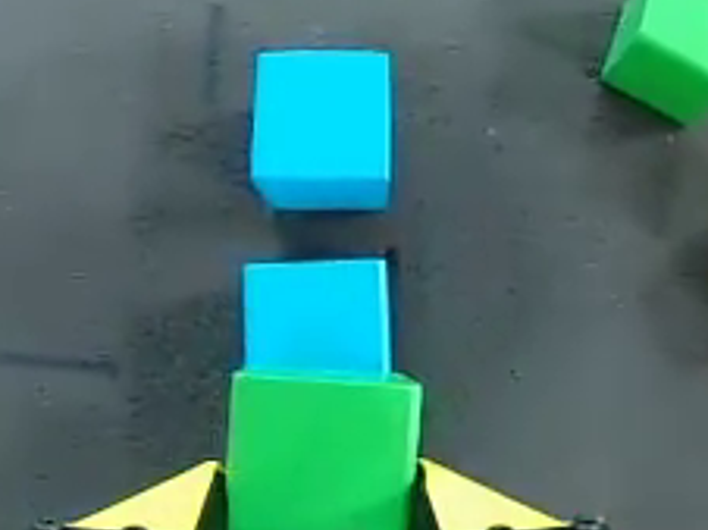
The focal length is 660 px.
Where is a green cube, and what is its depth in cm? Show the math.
Position in the image: (324, 443)
Edge pixels: (226, 464), (414, 472)
Span in the image = √((414 - 226)² + (472 - 464)²) = 188 px
True span ≈ 2.9 cm
Depth = focal length × true span / span in the image = 660 × 2.9 / 188 = 10.2 cm
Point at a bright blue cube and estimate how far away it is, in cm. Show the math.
Position in the image: (324, 136)
Edge pixels: (255, 130), (393, 130)
Span in the image = 393 - 255 = 138 px
True span ≈ 3.0 cm
Depth = focal length × true span / span in the image = 660 × 3.0 / 138 = 14.3 cm
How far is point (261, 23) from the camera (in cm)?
18.1
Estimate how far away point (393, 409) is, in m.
0.098
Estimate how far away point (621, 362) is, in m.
0.156
